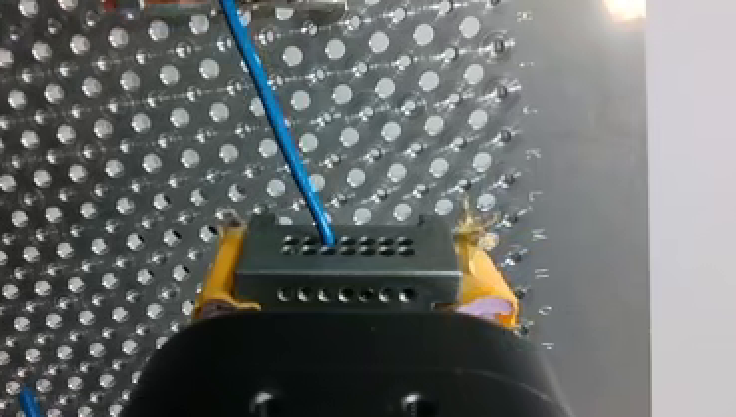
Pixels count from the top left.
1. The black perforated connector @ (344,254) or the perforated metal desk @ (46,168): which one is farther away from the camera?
perforated metal desk
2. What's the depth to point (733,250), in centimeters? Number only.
29.3
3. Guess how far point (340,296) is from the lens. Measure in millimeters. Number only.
117
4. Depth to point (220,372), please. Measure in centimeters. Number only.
7.7
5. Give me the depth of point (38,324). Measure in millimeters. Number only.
327
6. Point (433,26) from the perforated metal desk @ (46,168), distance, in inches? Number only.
8.0
